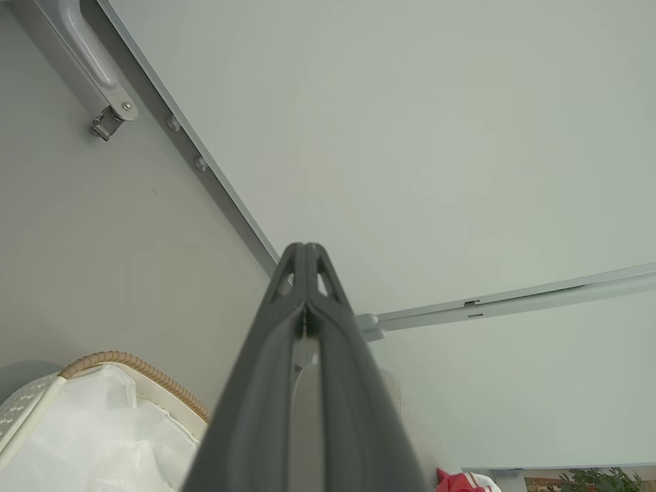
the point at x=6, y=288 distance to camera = 14 inches.
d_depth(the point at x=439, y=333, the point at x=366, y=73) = 15 inches.
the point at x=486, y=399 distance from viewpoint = 43 inches.
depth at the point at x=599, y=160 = 22 inches.
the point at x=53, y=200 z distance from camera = 17 inches.
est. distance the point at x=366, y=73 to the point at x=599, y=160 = 16 inches.
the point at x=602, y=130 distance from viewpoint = 21 inches.
